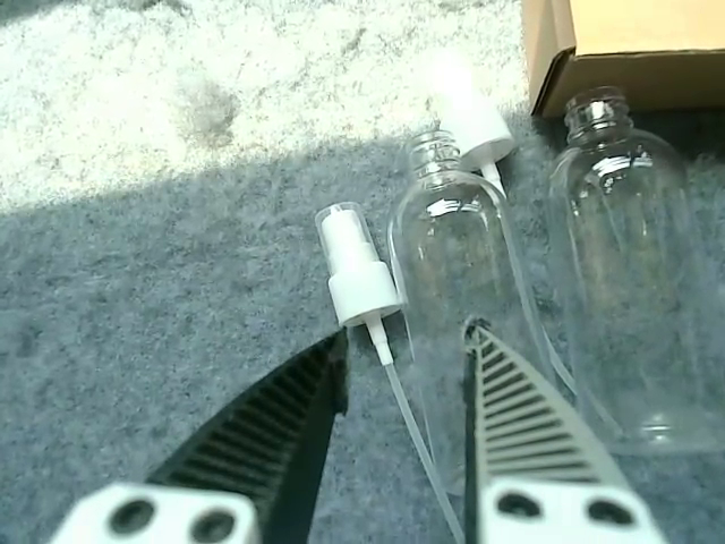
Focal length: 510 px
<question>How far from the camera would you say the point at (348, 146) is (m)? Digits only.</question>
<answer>0.199</answer>
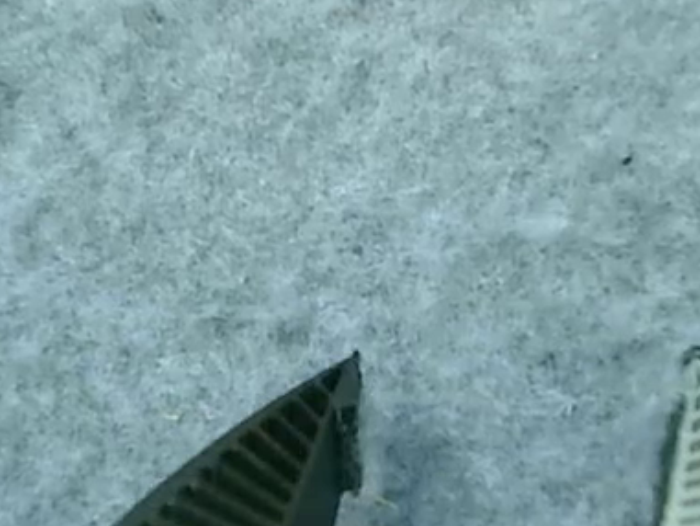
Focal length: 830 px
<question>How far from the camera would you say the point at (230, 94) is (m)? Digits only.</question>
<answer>0.136</answer>
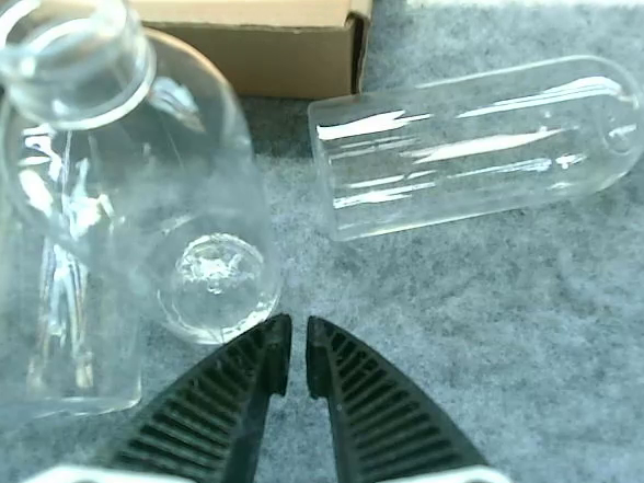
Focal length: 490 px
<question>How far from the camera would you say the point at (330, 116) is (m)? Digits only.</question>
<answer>0.178</answer>
